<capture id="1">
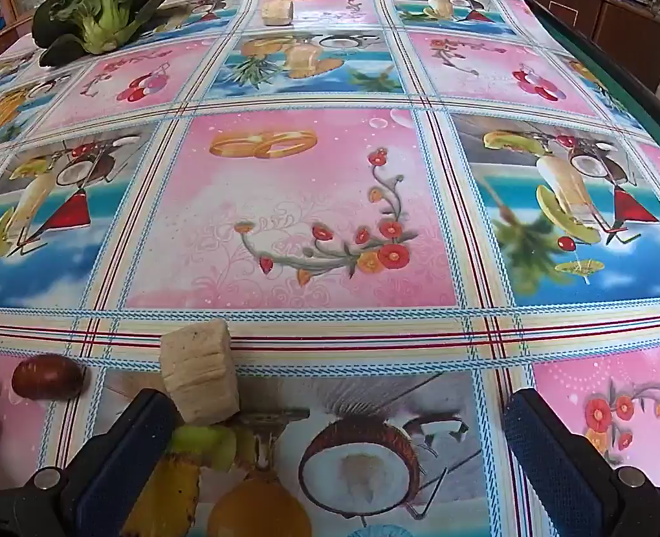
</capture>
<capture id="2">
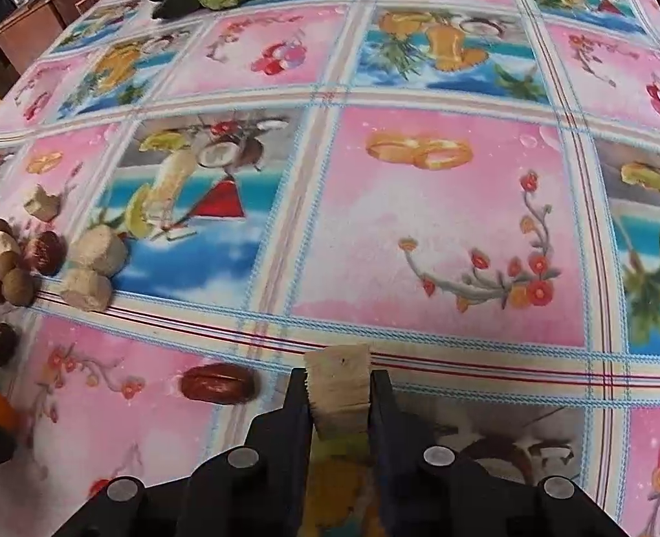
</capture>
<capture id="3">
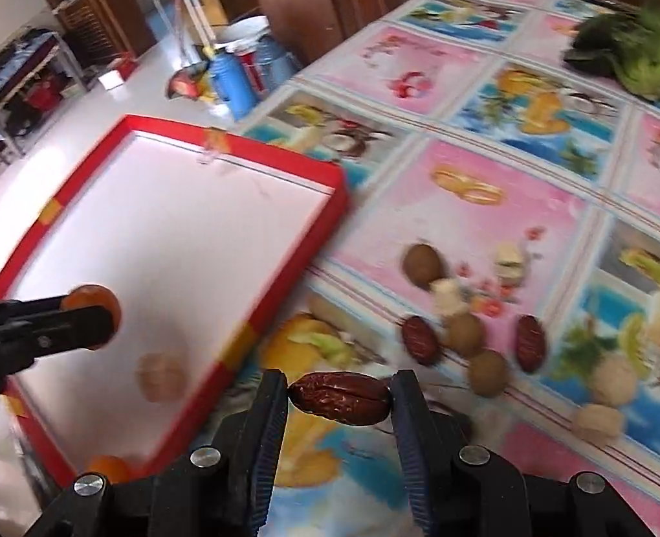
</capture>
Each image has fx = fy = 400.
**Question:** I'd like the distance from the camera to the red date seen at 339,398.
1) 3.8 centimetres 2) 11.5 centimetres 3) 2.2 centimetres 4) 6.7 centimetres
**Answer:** 2

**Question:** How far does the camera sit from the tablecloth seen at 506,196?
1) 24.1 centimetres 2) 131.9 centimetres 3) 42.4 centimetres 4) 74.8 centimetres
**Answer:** 1

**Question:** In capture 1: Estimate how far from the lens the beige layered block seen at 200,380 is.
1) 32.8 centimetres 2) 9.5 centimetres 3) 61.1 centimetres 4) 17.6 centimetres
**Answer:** 2

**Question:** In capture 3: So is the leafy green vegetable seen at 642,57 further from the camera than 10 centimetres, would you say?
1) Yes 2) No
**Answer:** 1

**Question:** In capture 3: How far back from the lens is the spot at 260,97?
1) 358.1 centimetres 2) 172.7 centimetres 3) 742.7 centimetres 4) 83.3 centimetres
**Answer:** 2

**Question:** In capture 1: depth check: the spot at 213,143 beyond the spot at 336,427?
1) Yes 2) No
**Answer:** 1

